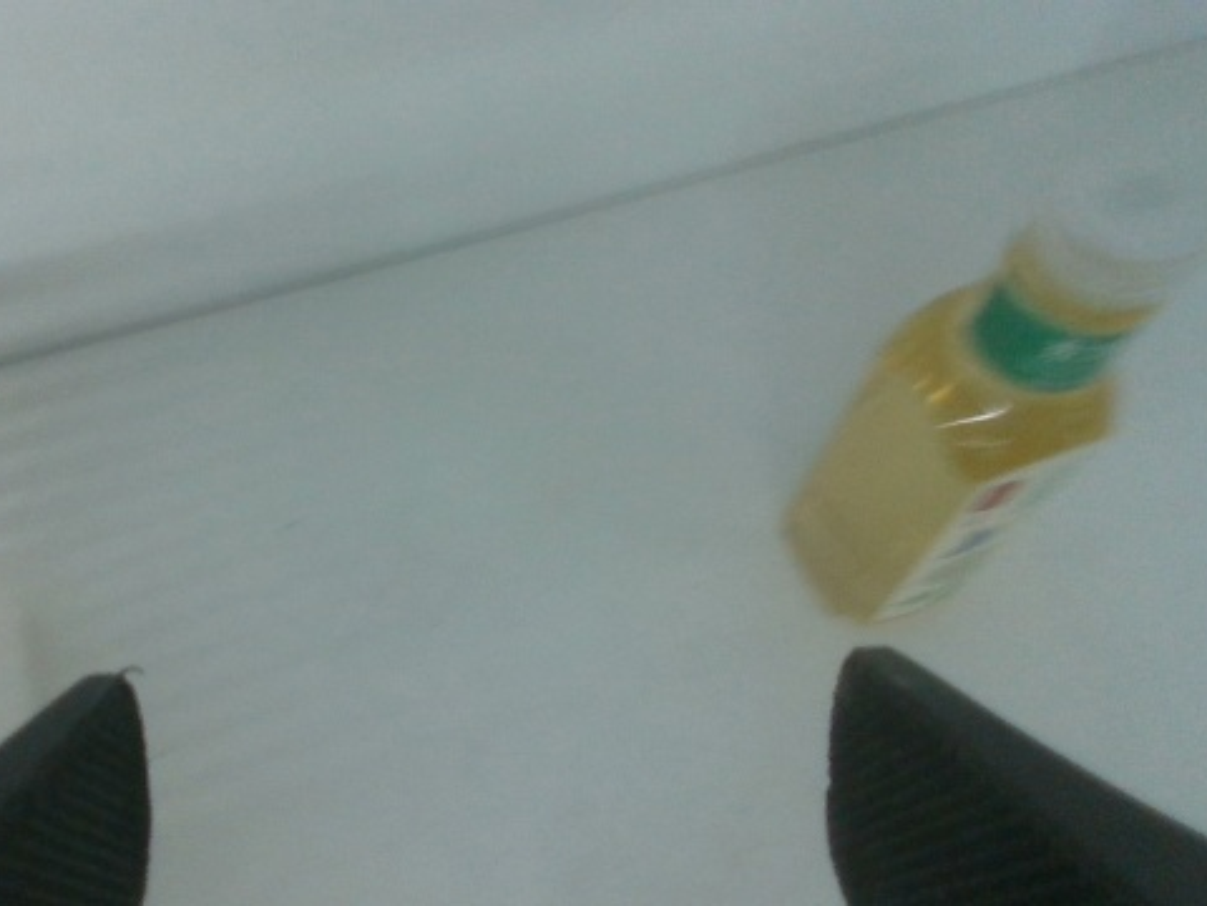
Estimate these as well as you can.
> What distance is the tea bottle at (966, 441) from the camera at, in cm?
33.8
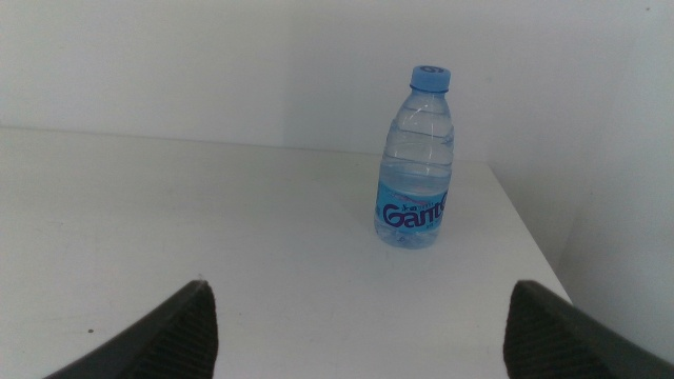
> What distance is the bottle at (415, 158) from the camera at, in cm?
40.7
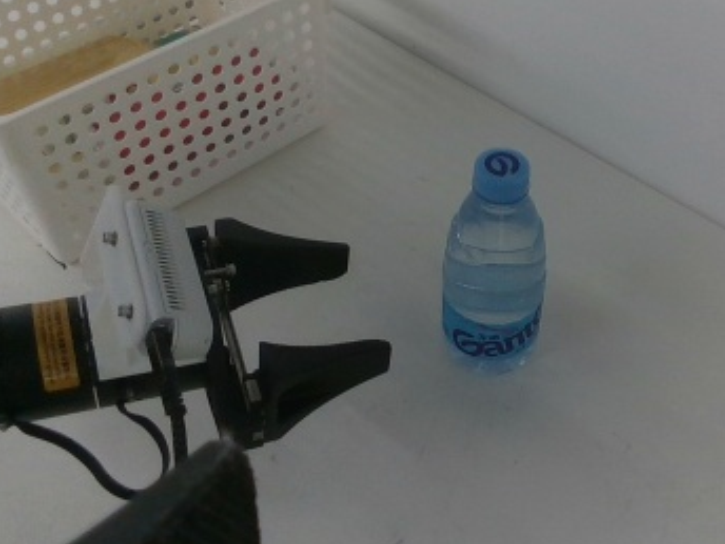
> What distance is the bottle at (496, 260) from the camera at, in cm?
55.0
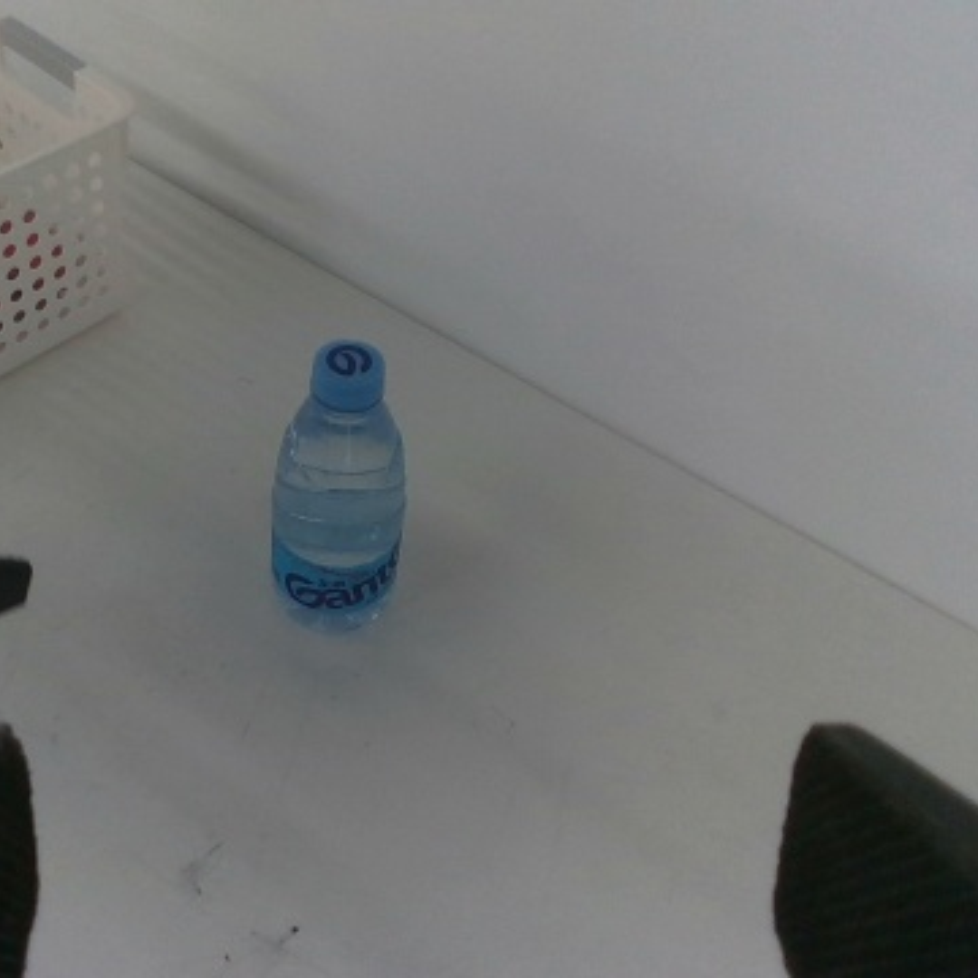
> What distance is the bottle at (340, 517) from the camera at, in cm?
56.0
